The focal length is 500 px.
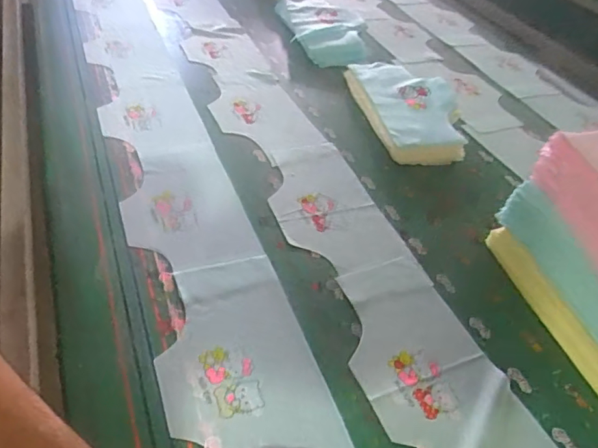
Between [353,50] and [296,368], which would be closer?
[296,368]

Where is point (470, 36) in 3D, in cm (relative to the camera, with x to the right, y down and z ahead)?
(51.6, -56.3, 150.3)

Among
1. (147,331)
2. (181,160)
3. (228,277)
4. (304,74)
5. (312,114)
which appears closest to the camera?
(147,331)

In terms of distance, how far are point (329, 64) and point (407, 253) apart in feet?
2.10

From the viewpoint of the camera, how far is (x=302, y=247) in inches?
28.17

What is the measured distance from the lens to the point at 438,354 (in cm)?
60.6

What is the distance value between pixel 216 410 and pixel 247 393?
0.04m

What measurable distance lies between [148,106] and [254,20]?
1.838ft

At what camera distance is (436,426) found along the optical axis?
0.54 meters

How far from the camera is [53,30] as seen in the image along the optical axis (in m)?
1.27

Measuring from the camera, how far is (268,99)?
3.408ft

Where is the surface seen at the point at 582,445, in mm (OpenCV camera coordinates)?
(313, 245, 552)

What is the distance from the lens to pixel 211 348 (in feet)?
1.89

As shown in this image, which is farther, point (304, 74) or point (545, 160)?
point (304, 74)

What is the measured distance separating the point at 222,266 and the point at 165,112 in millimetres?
416

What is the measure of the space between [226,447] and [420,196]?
0.51 metres

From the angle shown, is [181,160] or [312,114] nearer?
[181,160]

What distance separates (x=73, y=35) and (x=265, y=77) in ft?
1.60

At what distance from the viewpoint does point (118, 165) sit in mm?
817

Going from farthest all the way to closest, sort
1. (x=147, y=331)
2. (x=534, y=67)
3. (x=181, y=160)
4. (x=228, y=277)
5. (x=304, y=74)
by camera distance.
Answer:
(x=534, y=67), (x=304, y=74), (x=181, y=160), (x=228, y=277), (x=147, y=331)

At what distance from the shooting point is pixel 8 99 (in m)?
0.95

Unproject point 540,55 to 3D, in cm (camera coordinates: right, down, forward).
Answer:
(76.8, -53.6, 159.1)

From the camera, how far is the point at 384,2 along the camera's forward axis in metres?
1.70
